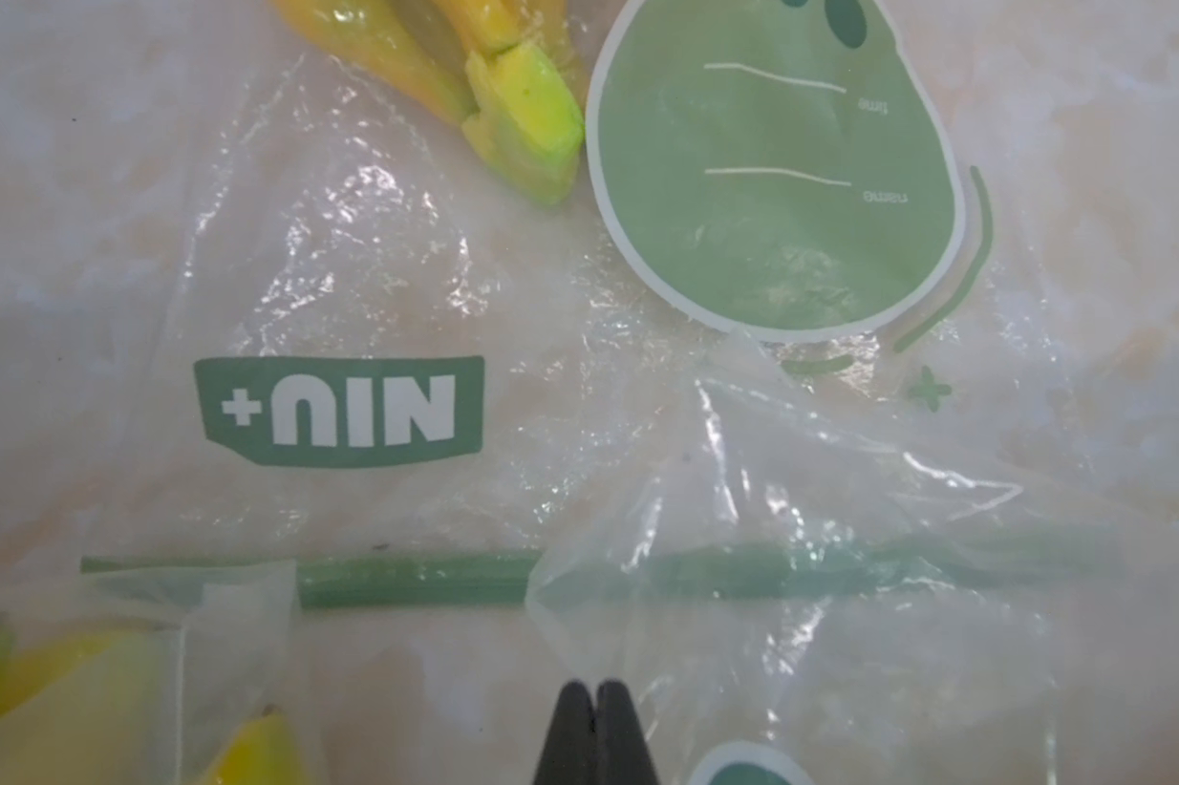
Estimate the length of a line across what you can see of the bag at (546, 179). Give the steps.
True size ≈ 24.9 cm
Endpoints: (196, 179), (998, 179)
Size in the image = 998 - 196 = 802 px
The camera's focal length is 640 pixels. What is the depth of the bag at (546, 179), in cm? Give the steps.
Depth = focal length * true size / size in the image = 640 * 24.9 / 802 = 19.9 cm
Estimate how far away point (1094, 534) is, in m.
0.169
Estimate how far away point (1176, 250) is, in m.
0.190
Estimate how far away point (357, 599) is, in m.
0.166
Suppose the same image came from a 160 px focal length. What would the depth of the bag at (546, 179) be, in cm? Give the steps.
Depth = focal length * true size / size in the image = 160 * 24.9 / 802 = 5.0 cm
